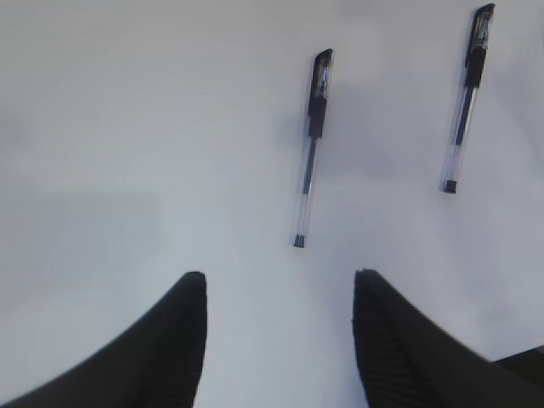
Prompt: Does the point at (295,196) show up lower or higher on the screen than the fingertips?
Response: higher

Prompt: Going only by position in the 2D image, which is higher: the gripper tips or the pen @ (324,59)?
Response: the pen @ (324,59)

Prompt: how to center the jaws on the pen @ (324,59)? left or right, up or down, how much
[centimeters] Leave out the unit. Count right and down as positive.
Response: [3.5, -5.1]

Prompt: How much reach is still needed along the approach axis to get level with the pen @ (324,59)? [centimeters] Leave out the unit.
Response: 23.2

